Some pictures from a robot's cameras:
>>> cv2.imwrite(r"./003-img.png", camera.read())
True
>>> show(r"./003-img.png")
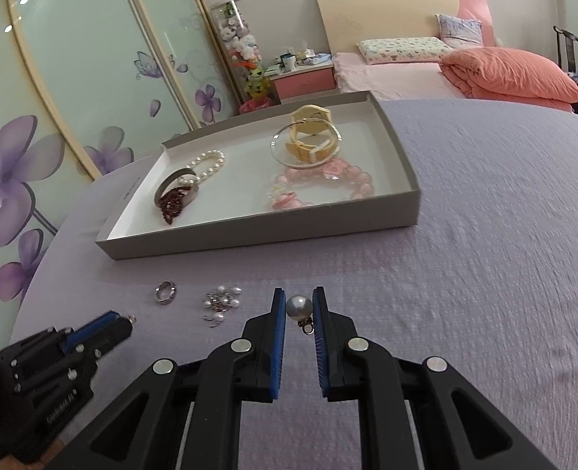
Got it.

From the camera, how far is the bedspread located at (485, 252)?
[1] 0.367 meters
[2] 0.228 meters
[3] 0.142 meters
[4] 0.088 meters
3
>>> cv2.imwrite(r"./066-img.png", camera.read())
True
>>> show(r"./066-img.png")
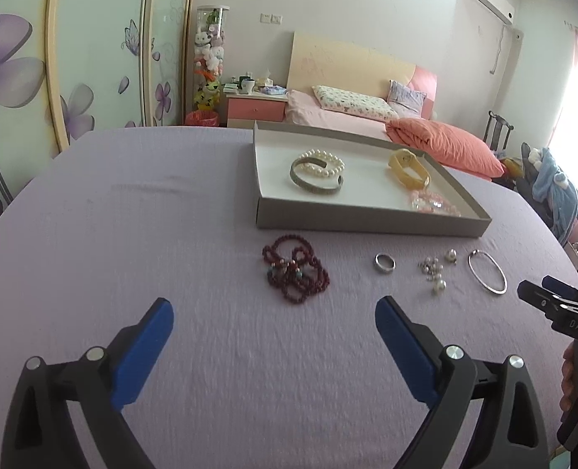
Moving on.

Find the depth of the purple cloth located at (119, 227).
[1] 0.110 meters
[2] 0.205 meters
2
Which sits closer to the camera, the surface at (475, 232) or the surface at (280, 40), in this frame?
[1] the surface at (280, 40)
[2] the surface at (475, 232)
2
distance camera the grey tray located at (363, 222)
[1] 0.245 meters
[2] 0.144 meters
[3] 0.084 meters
1
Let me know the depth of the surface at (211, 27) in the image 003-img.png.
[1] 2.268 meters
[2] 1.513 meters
2
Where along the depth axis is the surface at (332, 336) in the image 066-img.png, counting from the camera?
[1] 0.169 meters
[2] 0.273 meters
1
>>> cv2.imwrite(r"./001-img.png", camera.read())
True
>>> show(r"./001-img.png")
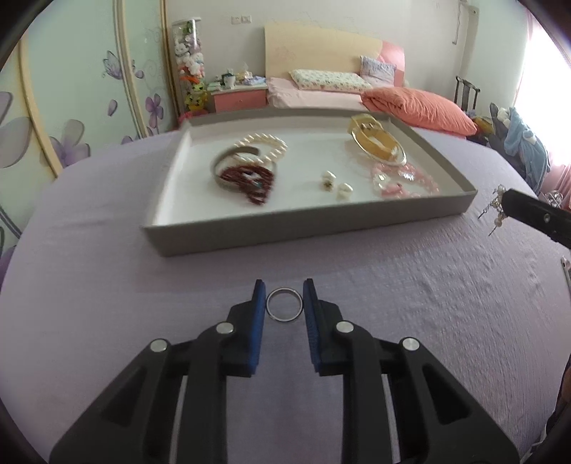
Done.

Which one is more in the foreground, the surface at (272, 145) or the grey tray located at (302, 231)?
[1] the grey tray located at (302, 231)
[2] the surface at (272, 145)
1
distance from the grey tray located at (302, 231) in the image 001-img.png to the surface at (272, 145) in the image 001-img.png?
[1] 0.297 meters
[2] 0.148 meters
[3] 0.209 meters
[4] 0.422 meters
2
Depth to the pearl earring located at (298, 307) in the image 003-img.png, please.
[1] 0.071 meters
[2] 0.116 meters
2
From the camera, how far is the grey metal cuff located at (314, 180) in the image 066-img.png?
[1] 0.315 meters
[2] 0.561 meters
1
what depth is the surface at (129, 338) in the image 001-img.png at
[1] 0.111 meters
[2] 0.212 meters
1
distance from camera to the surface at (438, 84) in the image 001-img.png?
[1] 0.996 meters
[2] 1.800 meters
2
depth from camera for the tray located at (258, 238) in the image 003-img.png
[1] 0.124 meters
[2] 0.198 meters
2
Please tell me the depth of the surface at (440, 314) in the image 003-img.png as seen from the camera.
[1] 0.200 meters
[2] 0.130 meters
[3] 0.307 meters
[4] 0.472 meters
2
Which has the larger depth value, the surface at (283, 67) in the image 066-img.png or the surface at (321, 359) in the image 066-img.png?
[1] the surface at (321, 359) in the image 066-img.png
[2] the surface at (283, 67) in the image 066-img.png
2
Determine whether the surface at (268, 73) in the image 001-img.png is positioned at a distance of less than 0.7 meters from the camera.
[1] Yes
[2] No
2
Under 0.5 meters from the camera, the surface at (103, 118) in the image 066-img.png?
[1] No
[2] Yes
1
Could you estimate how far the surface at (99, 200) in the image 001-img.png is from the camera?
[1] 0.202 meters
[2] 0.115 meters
1
